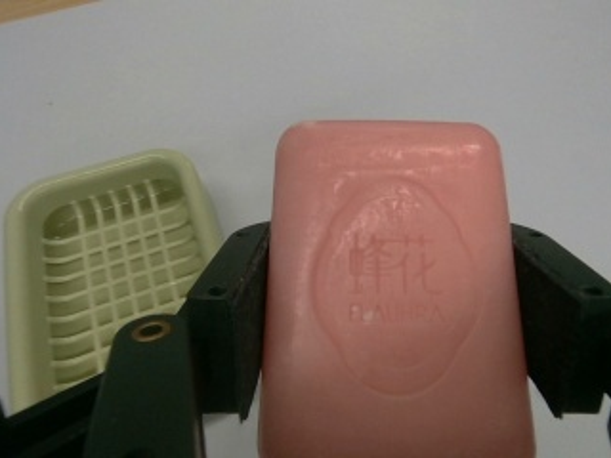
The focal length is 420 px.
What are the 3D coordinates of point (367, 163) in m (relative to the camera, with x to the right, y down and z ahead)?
(0.013, -0.014, 0.084)

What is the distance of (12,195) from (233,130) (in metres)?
0.123

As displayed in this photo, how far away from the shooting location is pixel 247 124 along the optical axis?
0.834 ft

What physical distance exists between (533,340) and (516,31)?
29.2 cm

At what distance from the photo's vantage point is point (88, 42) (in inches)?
11.50

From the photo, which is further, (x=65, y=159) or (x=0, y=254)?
(x=65, y=159)

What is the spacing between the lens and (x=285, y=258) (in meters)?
0.082

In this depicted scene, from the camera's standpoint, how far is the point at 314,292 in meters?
0.079

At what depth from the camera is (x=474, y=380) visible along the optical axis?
0.073 metres

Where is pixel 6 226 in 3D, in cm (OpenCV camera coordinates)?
(-13.0, -0.1, 19.1)

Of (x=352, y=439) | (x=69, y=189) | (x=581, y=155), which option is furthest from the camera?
(x=581, y=155)

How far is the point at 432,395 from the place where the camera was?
0.236 feet

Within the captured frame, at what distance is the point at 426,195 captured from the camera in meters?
0.082

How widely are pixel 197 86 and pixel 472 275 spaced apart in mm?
239

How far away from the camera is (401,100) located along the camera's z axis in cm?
26.1

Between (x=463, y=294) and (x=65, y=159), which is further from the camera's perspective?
(x=65, y=159)

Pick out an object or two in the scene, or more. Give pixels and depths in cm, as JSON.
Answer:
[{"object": "pink soap bar", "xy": [394, 294], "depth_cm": 7.7}, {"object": "pale green soap dish", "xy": [104, 262], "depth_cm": 19.8}]

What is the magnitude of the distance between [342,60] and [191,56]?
0.101 metres
